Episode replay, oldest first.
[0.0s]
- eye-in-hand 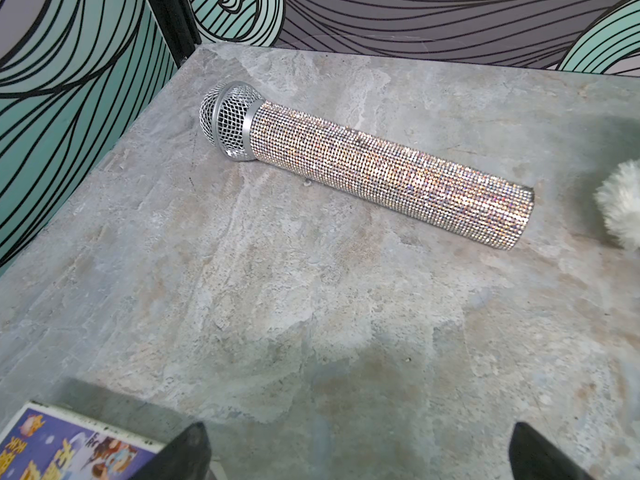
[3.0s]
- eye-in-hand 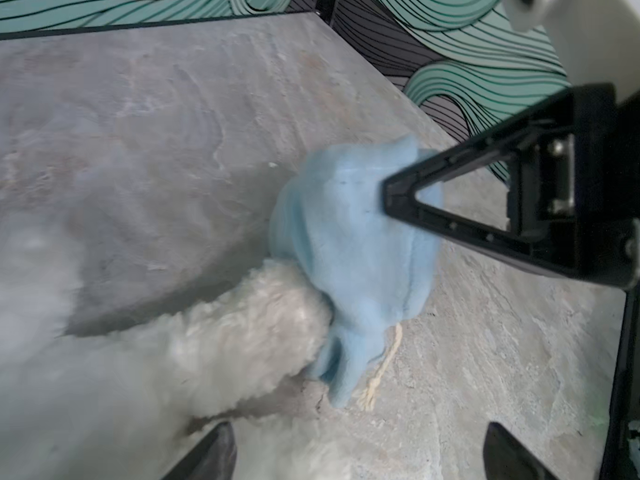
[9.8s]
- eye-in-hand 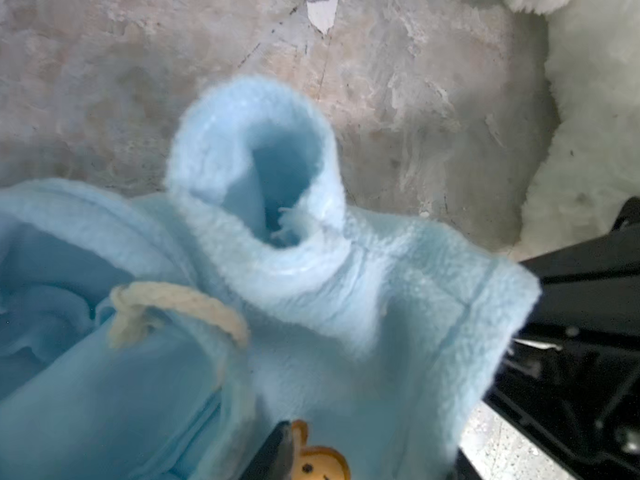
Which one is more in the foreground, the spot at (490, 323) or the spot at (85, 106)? The spot at (490, 323)
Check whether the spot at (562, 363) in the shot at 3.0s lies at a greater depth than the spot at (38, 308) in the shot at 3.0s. Yes
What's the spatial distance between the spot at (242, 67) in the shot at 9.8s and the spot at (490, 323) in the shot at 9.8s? 14.6 centimeters
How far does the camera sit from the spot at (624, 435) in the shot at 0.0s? 12.6 centimeters
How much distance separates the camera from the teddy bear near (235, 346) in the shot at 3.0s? 18.0 centimeters
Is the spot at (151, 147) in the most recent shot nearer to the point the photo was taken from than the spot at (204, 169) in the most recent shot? No
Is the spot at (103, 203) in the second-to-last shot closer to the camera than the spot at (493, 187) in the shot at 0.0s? No
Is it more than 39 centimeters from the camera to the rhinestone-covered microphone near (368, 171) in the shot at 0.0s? No
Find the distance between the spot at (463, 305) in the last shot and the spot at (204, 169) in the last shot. 6.7 centimeters
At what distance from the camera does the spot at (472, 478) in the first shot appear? 12.6 centimeters
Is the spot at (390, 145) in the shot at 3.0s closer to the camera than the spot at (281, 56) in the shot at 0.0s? Yes
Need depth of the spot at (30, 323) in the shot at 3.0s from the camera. 17.0 centimeters
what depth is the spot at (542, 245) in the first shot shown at 18.9 centimeters
